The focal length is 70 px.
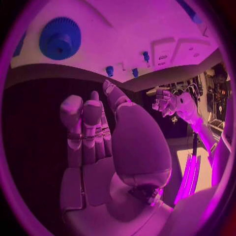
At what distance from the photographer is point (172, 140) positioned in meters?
1.969

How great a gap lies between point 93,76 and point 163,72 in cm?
32.9

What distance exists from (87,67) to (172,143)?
2946 millimetres

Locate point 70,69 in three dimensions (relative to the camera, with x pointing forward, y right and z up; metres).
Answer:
(0.142, -0.129, 0.110)

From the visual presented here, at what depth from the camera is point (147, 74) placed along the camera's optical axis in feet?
0.914

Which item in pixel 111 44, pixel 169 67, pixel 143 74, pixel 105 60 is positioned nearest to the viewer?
pixel 111 44

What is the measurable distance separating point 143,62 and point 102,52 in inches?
5.12

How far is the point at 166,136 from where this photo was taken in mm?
2253

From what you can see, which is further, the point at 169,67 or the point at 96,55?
the point at 169,67

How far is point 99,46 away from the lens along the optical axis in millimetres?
93

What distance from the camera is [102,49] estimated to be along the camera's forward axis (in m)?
0.103

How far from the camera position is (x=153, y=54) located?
4.83 inches

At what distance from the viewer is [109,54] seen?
12.3cm

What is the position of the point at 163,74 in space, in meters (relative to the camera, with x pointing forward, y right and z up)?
(0.271, 0.250, 0.182)

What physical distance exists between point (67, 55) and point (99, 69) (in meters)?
0.119

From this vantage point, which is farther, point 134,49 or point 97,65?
point 97,65

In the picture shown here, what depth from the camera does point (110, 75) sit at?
177 mm

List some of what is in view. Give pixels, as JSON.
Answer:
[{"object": "gear", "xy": [60, 39]}]
